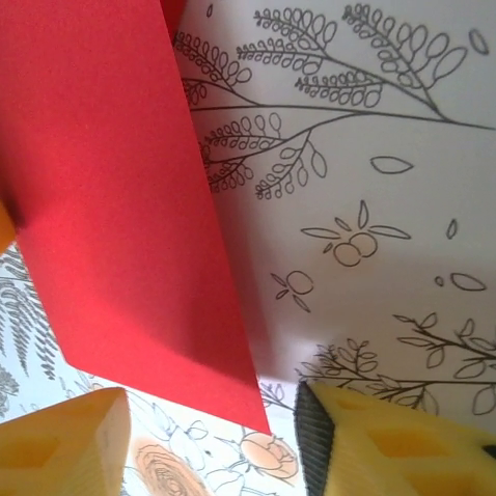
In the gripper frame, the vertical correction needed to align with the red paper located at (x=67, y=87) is 0.066 metres up.
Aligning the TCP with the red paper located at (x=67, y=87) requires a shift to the left.
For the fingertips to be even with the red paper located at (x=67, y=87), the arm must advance 0.035 metres.
